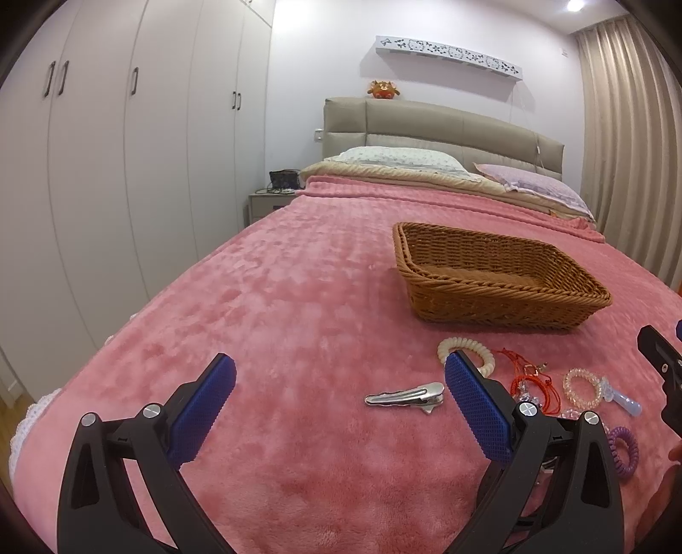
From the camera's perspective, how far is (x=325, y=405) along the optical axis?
0.165 meters

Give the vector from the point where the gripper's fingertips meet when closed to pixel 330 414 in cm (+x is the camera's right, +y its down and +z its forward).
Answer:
(-0.7, 5.3, 2.8)

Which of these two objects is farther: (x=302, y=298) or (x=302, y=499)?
(x=302, y=298)

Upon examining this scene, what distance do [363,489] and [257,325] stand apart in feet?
0.569

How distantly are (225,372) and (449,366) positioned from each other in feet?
0.320

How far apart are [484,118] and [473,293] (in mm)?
1899

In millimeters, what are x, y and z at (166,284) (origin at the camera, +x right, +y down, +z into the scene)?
(-812, 14, 1029)

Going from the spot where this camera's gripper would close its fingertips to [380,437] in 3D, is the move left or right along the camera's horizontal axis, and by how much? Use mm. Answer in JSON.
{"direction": "right", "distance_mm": 25}

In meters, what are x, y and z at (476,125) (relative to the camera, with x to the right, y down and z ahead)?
(0.931, -1.078, 1.394)

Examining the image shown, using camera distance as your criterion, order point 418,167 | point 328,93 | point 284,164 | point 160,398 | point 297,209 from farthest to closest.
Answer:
1. point 284,164
2. point 328,93
3. point 418,167
4. point 297,209
5. point 160,398

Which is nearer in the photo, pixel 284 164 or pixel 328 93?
pixel 328 93

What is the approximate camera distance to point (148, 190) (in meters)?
0.821

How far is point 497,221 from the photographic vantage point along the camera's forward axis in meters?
0.790

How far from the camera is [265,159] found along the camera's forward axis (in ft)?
6.160

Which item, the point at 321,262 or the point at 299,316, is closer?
the point at 299,316

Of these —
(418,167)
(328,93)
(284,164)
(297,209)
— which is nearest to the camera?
(297,209)

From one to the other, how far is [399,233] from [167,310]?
0.293 m

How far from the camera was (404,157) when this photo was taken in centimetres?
115.6

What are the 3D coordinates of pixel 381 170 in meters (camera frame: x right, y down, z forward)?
(0.186, -0.511, 1.121)

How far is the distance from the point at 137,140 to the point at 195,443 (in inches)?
45.12

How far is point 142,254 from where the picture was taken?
852 millimetres

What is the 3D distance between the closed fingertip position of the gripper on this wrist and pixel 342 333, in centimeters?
10.6

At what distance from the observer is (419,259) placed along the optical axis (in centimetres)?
37.1

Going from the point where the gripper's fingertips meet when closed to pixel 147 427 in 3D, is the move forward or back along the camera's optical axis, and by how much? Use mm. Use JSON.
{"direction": "back", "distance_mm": 79}

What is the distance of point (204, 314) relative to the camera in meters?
0.248

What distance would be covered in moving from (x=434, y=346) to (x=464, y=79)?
215.7 centimetres

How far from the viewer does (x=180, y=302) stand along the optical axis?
26.4 centimetres
